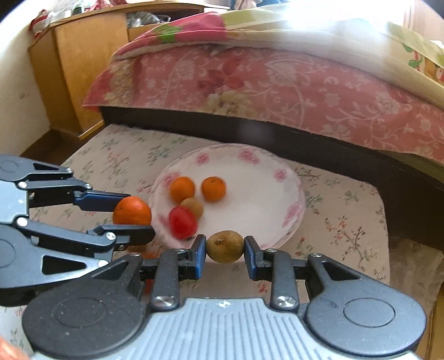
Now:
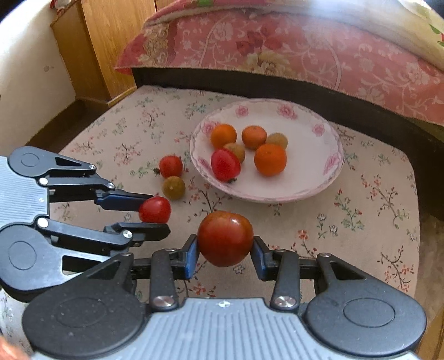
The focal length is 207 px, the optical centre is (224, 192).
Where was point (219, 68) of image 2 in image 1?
[181, 109]
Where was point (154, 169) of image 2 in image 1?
hidden
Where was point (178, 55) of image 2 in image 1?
[142, 94]
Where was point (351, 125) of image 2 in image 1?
[317, 163]
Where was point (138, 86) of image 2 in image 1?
[106, 124]
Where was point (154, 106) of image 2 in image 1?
[119, 149]
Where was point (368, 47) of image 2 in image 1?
[334, 80]
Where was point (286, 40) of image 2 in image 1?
[248, 79]
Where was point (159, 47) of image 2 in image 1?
[125, 85]
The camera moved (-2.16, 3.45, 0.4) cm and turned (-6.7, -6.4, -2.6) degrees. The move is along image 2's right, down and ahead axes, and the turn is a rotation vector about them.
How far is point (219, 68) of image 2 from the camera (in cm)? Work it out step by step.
Same point in image 1: (181, 109)
Lens distortion: too large to triangulate
Depth ≈ 32.2 cm
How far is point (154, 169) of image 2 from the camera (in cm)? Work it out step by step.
Same point in image 1: hidden, so can't triangulate
Depth ≈ 23.7 cm
